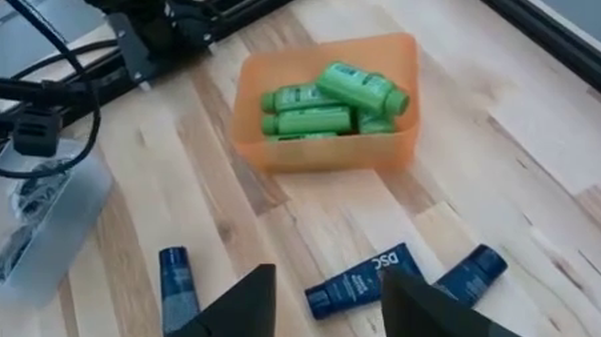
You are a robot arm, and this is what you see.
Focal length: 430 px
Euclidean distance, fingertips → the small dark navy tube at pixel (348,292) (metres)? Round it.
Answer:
0.28 metres
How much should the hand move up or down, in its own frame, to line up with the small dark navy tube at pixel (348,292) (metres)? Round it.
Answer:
down 0.14 metres
